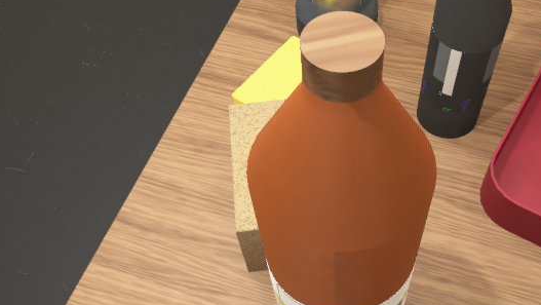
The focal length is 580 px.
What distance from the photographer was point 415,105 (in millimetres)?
579

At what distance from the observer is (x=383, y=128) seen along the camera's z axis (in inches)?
8.81

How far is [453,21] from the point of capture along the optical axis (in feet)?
1.457

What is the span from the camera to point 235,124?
1.608ft

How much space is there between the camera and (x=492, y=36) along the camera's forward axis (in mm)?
446

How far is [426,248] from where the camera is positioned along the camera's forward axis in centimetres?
48.9

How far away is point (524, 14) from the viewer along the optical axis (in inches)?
25.12

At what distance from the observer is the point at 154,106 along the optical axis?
4.826 ft

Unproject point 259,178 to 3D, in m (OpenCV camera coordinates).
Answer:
(-0.005, 0.011, 0.257)

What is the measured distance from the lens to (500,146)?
490 millimetres
